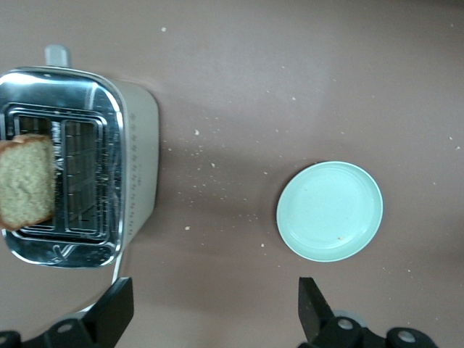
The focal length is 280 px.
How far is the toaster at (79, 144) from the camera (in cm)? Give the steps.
Actual size ≈ 24.1 cm
Edges: (79, 70), (79, 267)
Size in the image = 267 - 70 = 197 px
Distance = focal length * actual size / size in the image = 280 * 24.1 / 197 = 34.3 cm
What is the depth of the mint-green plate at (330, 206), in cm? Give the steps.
Actual size ≈ 19.7 cm
Edges: (277, 211), (382, 211)
Size in the image = 382 - 277 = 105 px
Distance = focal length * actual size / size in the image = 280 * 19.7 / 105 = 52.5 cm
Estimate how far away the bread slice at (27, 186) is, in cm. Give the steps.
Actual size ≈ 10.7 cm
Edges: (27, 134), (27, 225)
Size in the image = 225 - 134 = 91 px
Distance = focal length * actual size / size in the image = 280 * 10.7 / 91 = 32.9 cm
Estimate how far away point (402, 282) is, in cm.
58.4
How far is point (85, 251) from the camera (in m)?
0.355
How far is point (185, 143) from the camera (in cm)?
50.7
